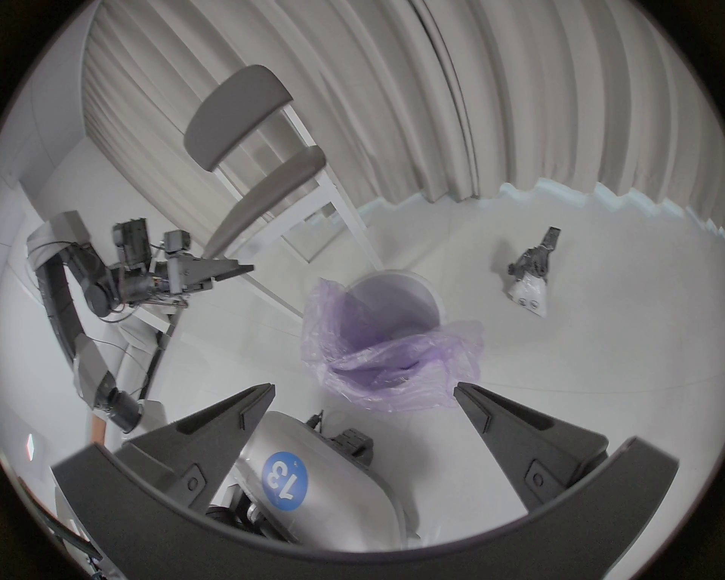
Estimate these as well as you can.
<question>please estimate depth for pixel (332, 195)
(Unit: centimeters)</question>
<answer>About 39.9cm.</answer>
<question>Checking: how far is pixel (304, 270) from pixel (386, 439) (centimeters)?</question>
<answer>Around 80.4cm.</answer>
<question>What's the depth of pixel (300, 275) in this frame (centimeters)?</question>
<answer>94.6cm, roughly.</answer>
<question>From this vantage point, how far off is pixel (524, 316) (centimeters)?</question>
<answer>That's 40.3cm.</answer>
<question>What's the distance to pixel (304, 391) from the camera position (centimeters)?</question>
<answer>The camera is 58.7cm from pixel (304, 391).</answer>
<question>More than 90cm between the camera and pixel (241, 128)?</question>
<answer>no</answer>
